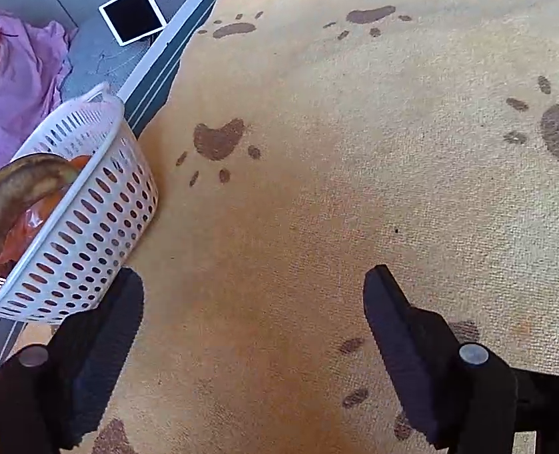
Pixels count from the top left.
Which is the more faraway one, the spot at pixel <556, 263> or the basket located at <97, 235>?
basket located at <97, 235>

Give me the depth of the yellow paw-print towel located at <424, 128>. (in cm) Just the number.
21.9

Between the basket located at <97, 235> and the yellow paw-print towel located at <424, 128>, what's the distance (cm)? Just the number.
19.2

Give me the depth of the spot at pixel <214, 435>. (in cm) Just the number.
17.6

